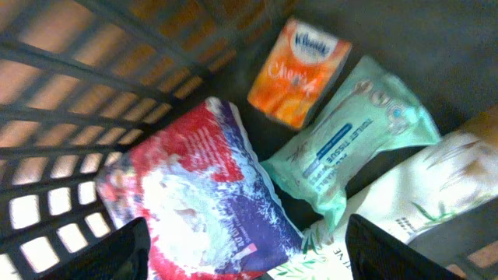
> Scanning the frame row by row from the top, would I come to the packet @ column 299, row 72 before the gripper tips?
Yes.
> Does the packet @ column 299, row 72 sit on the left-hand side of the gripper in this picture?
No.
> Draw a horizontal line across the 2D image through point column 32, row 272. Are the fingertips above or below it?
Above.
